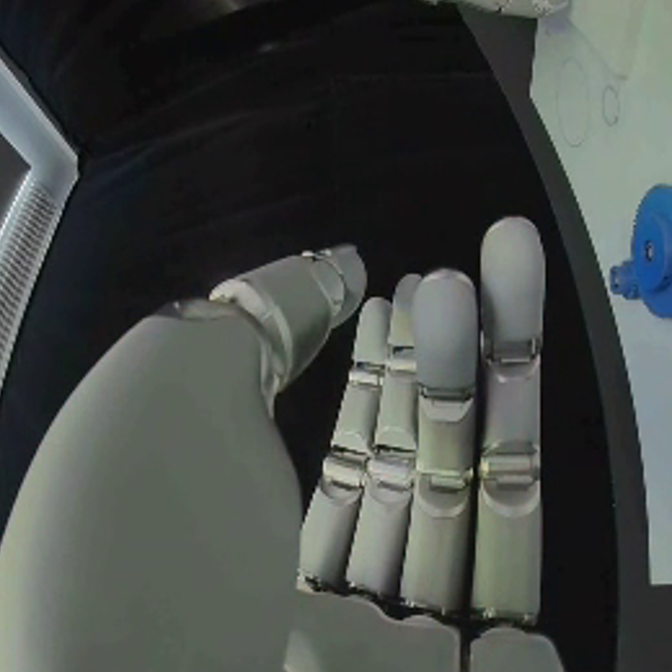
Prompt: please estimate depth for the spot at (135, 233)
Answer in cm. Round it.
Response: 110 centimeters

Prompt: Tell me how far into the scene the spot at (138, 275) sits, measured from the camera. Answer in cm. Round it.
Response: 103 centimeters

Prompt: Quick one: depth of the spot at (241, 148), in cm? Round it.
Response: 106 centimeters

